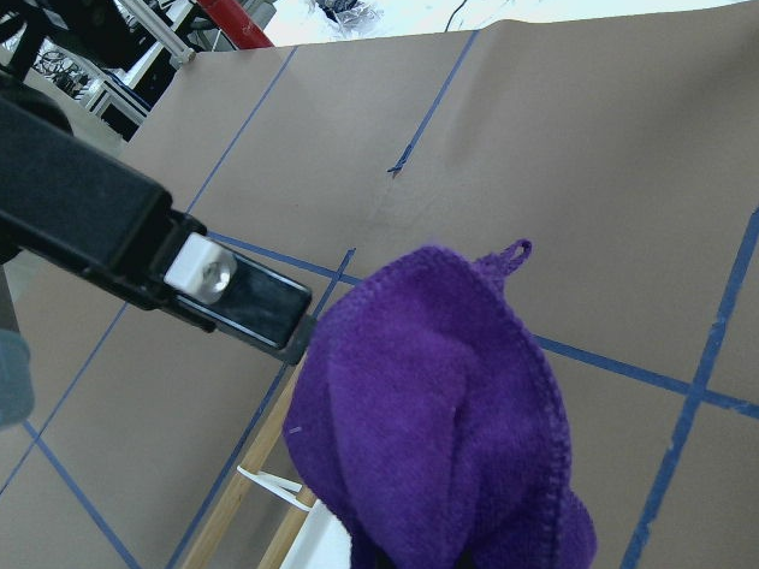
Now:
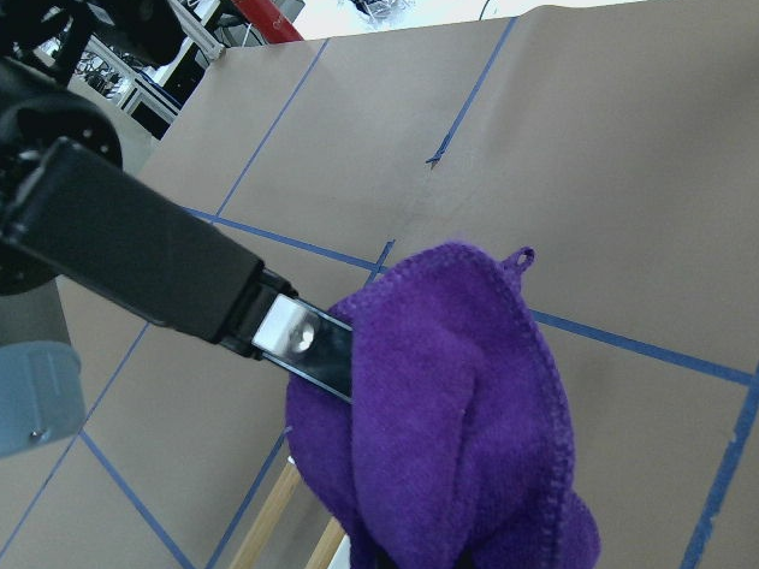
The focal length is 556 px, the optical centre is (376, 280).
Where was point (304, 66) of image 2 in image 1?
[272, 73]
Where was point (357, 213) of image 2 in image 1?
[320, 221]
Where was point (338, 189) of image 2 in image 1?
[302, 196]
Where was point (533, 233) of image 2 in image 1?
[488, 244]
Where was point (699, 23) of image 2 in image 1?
[650, 41]
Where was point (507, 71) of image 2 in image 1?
[467, 83]
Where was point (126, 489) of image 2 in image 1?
[83, 498]
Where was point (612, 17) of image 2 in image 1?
[569, 33]
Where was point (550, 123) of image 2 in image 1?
[507, 135]
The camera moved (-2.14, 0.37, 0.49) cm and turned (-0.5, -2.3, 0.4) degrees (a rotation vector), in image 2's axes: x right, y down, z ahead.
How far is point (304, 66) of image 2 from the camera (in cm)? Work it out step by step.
Same point in image 1: (272, 73)
Lens distortion: small
Corrected for the turn = (272, 73) rotated by (0.5, 2.3, -0.4) degrees = (293, 70)
Shift in x = 293 - 304 = -11 px
Pixels from centre = 293 - 376 = -83 px
Depth = (focal length * move right - pixels from centre * move ahead) / shift = (556 * (-2.14) - (-83) * 0.49) / (-11) = (-1189.84 - (-40.67)) / (-11) = -1149.17 / (-11) = 104.5 cm
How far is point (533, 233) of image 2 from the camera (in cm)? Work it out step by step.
Same point in image 1: (488, 244)
Lens distortion: small
Corrected for the turn = (488, 244) rotated by (0.5, 2.3, -0.4) degrees = (511, 238)
Shift in x = 511 - 533 = -22 px
Pixels from centre = 511 - 376 = 135 px
Depth = (focal length * move right - pixels from centre * move ahead) / shift = (556 * (-2.14) - 135 * 0.49) / (-22) = (-1189.84 - 66.15) / (-22) = -1255.99 / (-22) = 57.1 cm
